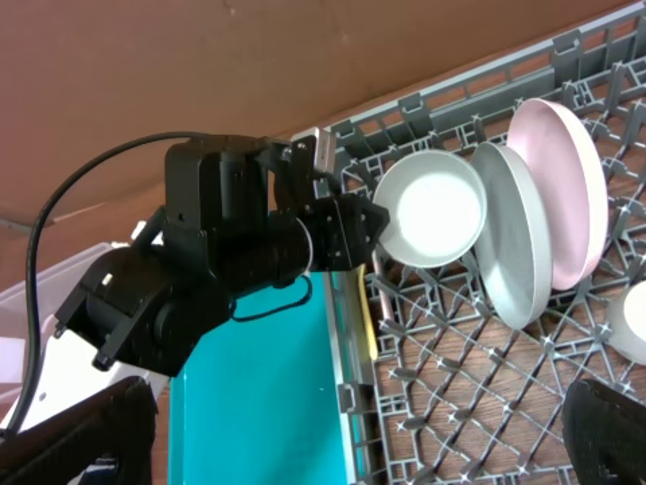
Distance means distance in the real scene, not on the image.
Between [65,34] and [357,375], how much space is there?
21.33 inches

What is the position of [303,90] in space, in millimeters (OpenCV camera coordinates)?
(-28, -230, 666)

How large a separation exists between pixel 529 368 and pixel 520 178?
233 millimetres

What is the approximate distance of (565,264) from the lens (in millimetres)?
394

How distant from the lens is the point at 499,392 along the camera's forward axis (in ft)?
1.541

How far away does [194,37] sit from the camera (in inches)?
22.33

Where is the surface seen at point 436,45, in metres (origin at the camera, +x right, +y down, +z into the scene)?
(0.159, -0.275, 0.594)

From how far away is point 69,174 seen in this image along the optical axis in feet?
2.768

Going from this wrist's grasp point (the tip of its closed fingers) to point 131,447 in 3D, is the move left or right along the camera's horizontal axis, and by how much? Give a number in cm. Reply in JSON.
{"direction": "left", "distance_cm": 4.6}

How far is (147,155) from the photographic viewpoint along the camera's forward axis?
0.794 m

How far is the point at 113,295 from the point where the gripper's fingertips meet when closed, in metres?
0.234

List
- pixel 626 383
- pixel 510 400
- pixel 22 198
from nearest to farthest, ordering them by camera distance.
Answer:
1. pixel 626 383
2. pixel 510 400
3. pixel 22 198

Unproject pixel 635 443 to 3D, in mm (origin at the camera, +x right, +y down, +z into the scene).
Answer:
(52, 33, 68)

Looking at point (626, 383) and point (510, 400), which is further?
point (510, 400)

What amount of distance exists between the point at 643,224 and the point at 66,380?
1.795 ft

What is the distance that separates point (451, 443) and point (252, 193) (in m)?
0.360

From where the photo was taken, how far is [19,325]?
85.5 centimetres

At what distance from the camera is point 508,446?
1.461 ft

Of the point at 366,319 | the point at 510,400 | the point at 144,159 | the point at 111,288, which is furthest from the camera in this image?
the point at 144,159

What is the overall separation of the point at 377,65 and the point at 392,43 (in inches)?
1.59

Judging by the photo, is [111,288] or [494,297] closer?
[111,288]

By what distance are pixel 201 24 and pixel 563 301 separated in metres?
0.543

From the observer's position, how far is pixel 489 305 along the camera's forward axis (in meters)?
0.503

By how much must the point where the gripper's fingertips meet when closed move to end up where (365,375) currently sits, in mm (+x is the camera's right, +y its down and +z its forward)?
(43, 121, 417)

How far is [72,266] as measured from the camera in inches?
29.83

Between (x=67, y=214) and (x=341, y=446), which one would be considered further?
(x=67, y=214)

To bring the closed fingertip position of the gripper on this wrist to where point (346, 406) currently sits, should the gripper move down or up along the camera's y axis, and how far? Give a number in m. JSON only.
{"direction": "down", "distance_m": 0.139}
